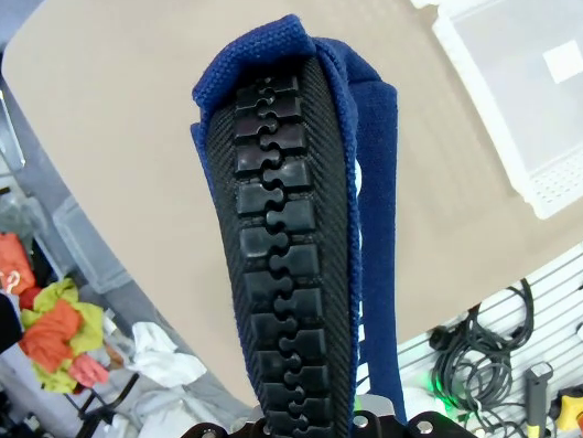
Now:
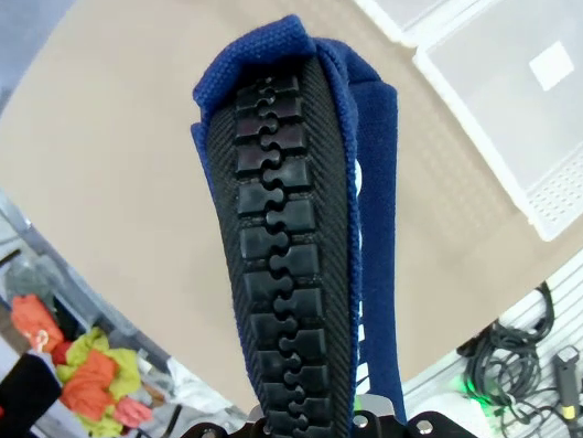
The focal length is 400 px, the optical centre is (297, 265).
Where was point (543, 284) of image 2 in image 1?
[527, 289]
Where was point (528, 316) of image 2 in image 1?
[506, 321]
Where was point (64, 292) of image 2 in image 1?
[44, 238]
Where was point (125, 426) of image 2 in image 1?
[78, 384]
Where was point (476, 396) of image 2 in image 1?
[443, 396]
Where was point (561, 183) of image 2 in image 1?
[561, 173]
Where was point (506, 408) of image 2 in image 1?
[471, 414]
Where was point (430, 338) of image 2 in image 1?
[407, 311]
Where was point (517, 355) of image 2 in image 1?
[489, 360]
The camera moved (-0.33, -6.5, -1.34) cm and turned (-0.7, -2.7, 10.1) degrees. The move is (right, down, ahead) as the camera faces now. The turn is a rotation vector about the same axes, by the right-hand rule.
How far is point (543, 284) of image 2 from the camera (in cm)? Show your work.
Same point in image 1: (527, 289)
Lens distortion: too large to triangulate
Depth by eye ≈ 56.2 cm
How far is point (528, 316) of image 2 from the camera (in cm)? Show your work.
Same point in image 1: (506, 321)
Lens distortion: too large to triangulate
Depth by eye ≈ 60.1 cm
